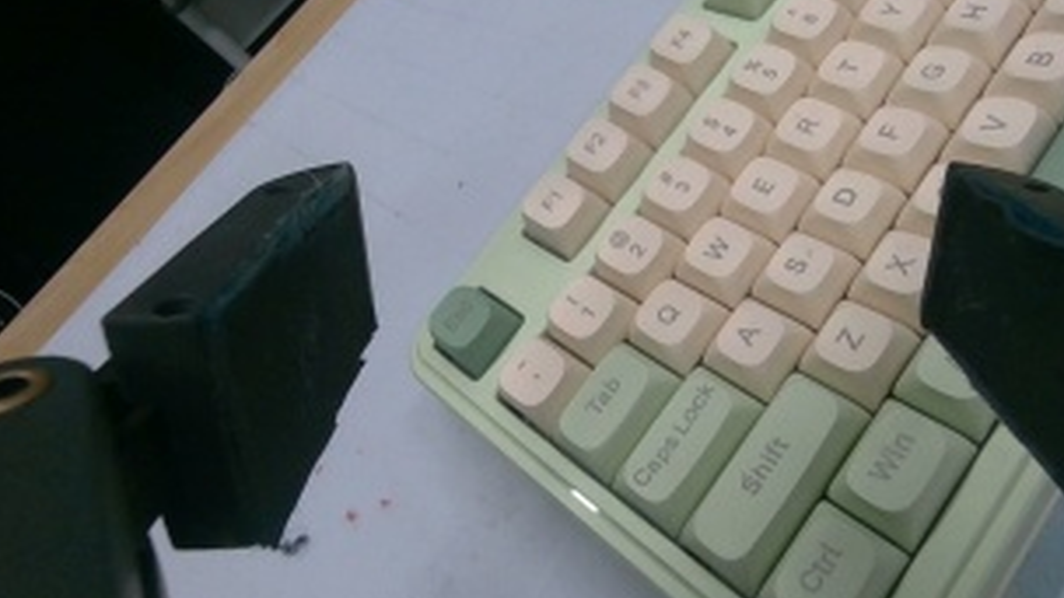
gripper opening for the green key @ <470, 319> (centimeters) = 2
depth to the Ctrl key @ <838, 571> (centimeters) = 13
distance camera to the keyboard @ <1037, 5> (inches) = 7
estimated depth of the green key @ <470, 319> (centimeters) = 19
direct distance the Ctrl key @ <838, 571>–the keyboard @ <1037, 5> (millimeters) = 136
